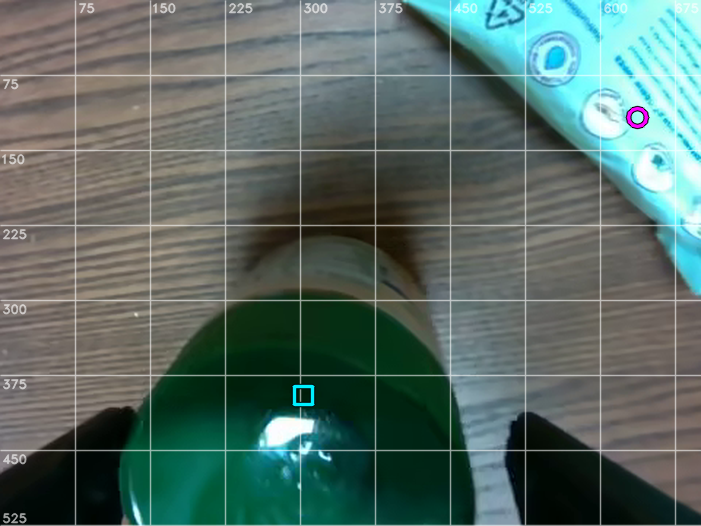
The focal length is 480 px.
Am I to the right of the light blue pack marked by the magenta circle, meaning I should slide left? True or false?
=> false
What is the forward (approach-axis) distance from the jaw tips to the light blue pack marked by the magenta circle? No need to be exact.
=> 51 mm
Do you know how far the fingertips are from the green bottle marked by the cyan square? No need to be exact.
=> 32 mm
